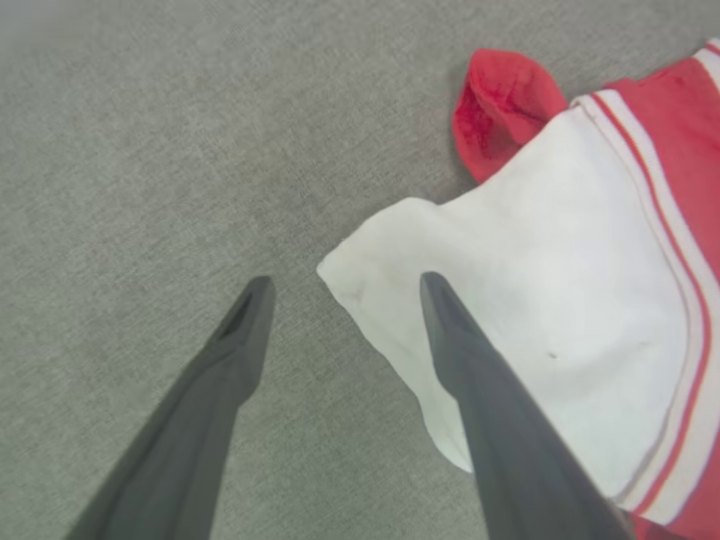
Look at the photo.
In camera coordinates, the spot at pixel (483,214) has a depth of 5.1 inches.
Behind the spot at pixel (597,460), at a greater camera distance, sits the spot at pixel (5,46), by 1.1 inches.
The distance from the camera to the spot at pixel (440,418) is 5.5 inches.
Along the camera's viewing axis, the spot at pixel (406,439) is 5.8 inches out.
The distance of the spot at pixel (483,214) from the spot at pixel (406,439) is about 3.7 inches.
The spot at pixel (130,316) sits 5.8 inches from the camera.
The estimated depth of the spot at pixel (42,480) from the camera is 5.8 inches.
